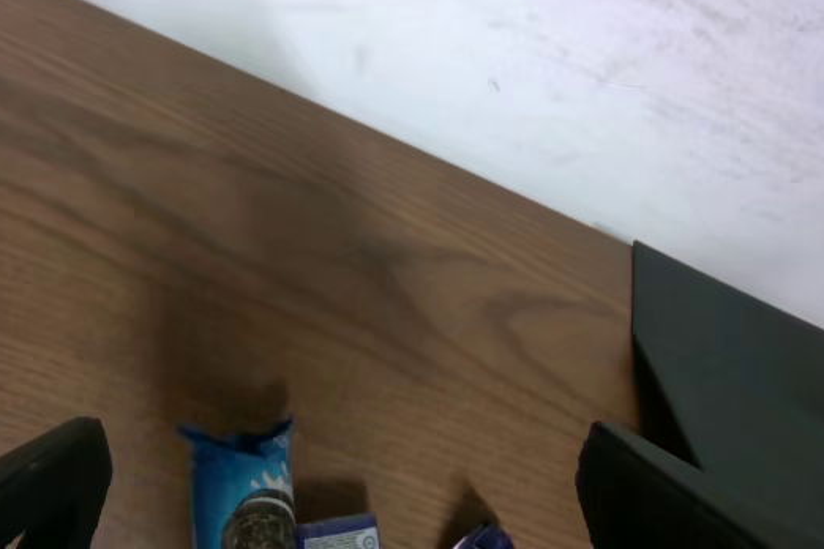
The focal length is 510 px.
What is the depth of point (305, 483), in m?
0.251
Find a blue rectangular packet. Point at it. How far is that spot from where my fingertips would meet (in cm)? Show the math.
Where the fingertips would meet: at (335, 447), depth ≈ 9.5 cm
Blue rectangular packet: at (243, 492), depth ≈ 20.4 cm
Ahead = object depth − fingertip depth = 20.4 − 9.5 = 10.9 cm
Right of the fingertips ≈ -3.8 cm
Down from the fingertips ≈ 5.7 cm
Straight-line distance = √(ahead² + right² + down²) = √(10.9² + (-3.8)² + 5.7²) = 12.9 cm
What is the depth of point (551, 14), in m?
0.296
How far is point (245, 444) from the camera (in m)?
0.217
